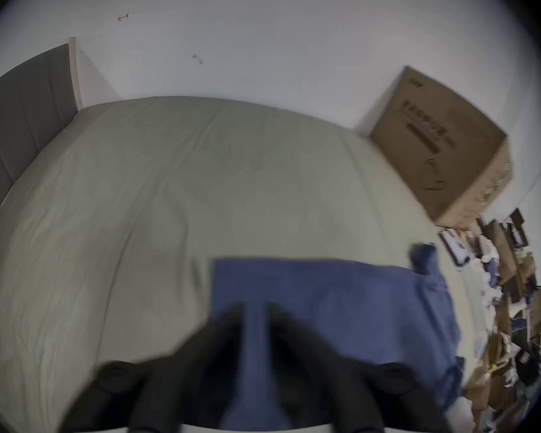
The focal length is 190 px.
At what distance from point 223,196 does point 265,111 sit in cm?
44.5

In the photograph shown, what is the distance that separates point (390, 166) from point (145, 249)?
863 mm

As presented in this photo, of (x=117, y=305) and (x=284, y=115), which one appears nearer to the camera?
(x=117, y=305)

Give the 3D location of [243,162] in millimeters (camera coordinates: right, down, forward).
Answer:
(-55, -114, 378)

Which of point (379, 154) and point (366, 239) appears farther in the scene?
point (379, 154)

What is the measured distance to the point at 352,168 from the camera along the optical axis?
1.690 feet

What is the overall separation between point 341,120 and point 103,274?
104.2cm

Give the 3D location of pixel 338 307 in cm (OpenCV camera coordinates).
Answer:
(10.2, 13.1, 23.9)

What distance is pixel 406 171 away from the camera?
0.68 m

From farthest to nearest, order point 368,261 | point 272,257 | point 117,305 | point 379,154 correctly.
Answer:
point 379,154 → point 368,261 → point 272,257 → point 117,305

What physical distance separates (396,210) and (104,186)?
0.71 metres

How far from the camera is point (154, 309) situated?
0.17m

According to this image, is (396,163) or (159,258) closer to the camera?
(159,258)

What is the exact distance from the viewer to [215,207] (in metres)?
0.29

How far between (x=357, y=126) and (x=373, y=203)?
646mm

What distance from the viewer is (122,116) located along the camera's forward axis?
38.9cm

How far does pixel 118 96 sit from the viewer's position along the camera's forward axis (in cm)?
49.7

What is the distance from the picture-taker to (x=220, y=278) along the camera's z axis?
0.732ft

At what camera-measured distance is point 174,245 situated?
0.23 m

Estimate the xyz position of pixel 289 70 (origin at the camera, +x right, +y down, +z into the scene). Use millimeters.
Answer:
(88, -595, 607)

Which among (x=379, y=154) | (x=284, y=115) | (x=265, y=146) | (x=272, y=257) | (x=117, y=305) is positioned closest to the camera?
(x=117, y=305)

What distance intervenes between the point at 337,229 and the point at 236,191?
0.665ft

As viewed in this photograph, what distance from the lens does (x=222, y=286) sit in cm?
21.7
